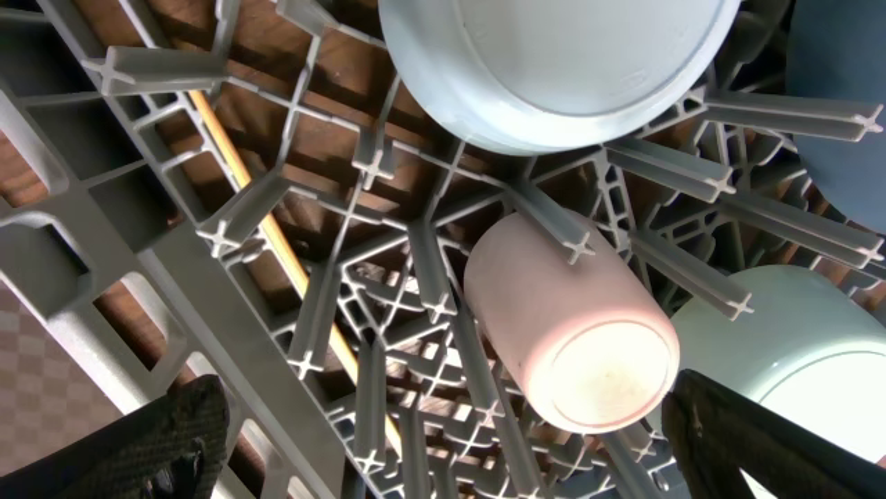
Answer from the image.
### Okay, and how long is the pink cup? Report lengths in millimetres. Leave out the unit.
99

